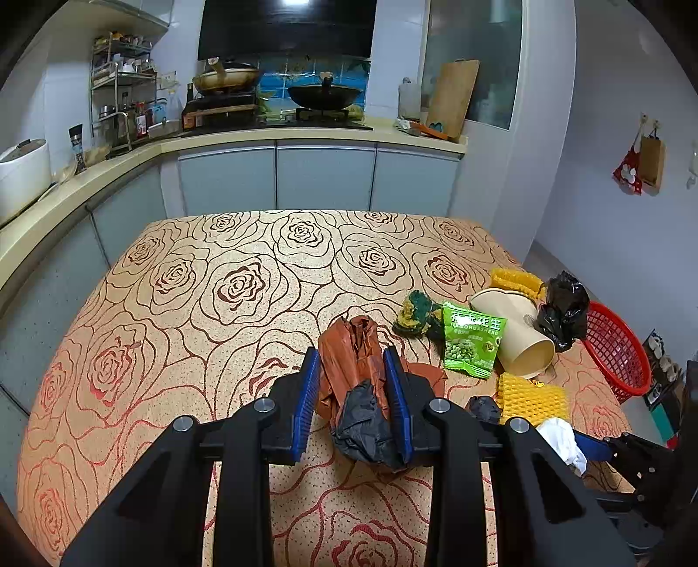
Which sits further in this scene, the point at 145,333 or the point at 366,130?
the point at 366,130

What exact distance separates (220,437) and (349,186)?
99.0 cm

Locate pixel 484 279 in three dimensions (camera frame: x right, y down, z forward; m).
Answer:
(0.187, -0.015, 0.338)

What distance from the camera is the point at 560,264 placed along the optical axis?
176.4 cm

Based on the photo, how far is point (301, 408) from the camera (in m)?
0.078

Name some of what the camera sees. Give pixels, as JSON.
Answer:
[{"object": "tissue", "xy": [561, 436]}]

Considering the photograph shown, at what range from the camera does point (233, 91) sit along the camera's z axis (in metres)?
0.781

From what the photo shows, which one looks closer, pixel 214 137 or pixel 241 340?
pixel 241 340

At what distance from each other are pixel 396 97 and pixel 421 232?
1.256 meters

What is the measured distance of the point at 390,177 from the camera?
96.6cm

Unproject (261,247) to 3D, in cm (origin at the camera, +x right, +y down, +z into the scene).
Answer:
(-11.8, -5.8, 34.8)

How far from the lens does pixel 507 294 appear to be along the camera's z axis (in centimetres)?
24.8

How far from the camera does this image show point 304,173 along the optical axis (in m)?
0.884

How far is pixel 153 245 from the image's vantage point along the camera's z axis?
0.340 meters

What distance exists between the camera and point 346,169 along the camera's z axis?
0.911 m

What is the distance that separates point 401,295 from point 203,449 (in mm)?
257

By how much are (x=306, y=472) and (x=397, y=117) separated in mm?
1611

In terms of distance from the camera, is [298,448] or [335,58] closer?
[298,448]
